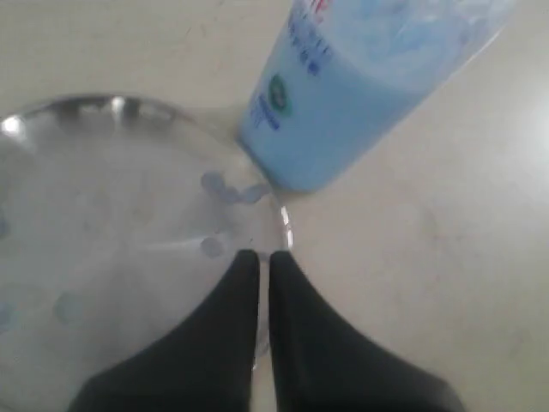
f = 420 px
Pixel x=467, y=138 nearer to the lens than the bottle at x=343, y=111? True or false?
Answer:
false
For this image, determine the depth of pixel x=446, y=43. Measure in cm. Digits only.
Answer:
17.9
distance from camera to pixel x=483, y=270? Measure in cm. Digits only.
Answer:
33.1
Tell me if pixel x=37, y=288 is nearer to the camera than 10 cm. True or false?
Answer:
false
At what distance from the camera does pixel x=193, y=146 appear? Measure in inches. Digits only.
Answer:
11.8
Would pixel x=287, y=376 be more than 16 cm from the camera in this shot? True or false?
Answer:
false
